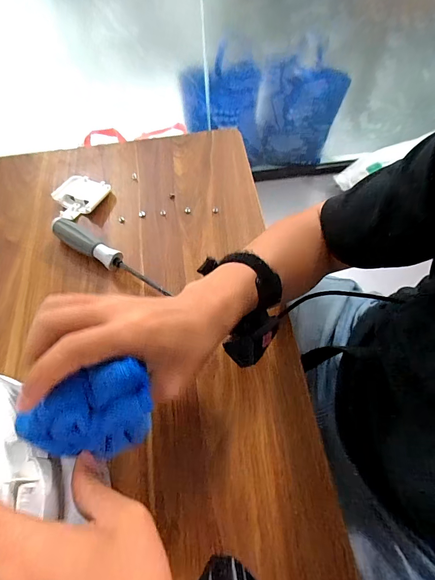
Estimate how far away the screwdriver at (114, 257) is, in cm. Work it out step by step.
Edges: (51, 228), (171, 294)
Physical span across the view ≈ 18.0 cm
Apparent span = √((171 − 51)² + (294 − 228)²) = 137 px
Focal length ≈ 350 px
Depth = focal length × physical span ÷ apparent span = 350 × 18.0 ÷ 137 = 46.0 cm
